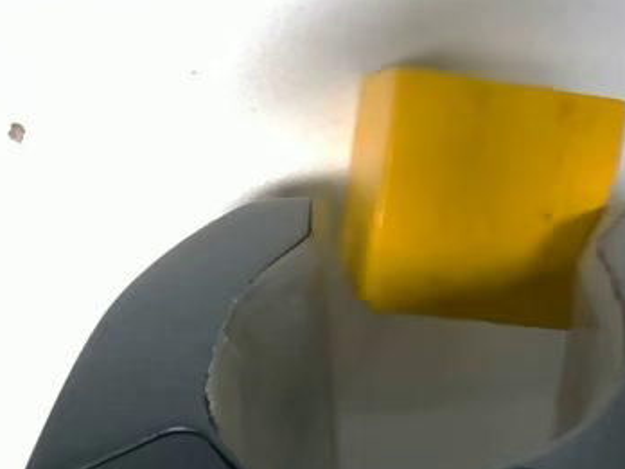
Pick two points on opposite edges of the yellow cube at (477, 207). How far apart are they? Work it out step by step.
Real span ≈ 3.8 cm
Endpoints: (461, 318), (496, 84)
Span in the image = sqrt((496 - 461)^2 + (318 - 84)^2) = 237 px
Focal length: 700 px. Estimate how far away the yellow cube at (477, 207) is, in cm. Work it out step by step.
Distance = focal length * real span / span in the image = 700 * 3.8 / 237 = 11.2 cm
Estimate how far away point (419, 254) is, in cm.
11.5
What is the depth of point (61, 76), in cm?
14.2
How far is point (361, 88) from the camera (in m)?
0.142
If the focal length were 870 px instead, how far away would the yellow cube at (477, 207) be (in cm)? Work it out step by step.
Distance = focal length * real span / span in the image = 870 * 3.8 / 237 = 13.9 cm
